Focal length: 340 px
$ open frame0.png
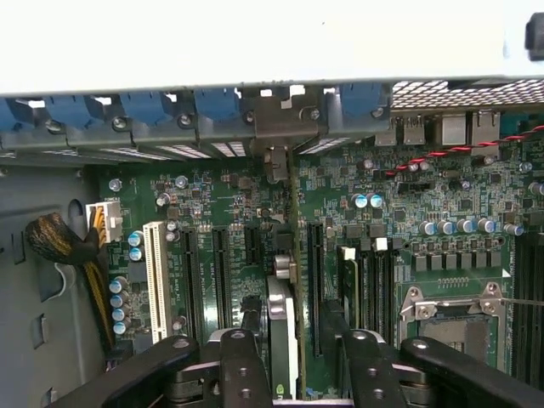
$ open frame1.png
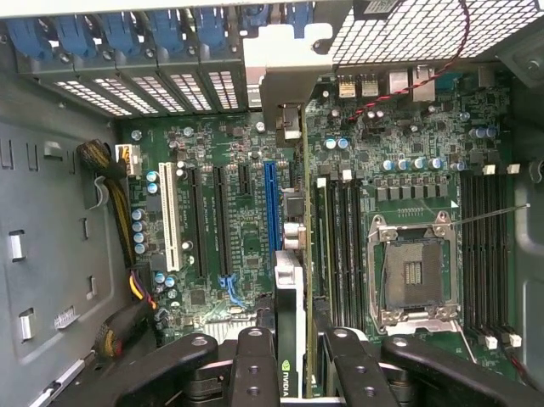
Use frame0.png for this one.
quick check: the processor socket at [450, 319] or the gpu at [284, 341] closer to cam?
The gpu.
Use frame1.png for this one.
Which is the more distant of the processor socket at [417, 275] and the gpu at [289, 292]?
The processor socket.
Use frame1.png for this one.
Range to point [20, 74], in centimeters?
About 16.2 cm.
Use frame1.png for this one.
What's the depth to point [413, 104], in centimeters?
About 26.8 cm.
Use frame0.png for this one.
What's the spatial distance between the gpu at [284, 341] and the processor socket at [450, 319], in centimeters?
About 14.3 cm.
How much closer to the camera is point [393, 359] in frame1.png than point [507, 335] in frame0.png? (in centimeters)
14.0 cm.
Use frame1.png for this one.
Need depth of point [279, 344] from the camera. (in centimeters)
About 13.0 cm.
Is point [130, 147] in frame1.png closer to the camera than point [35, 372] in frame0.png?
No.
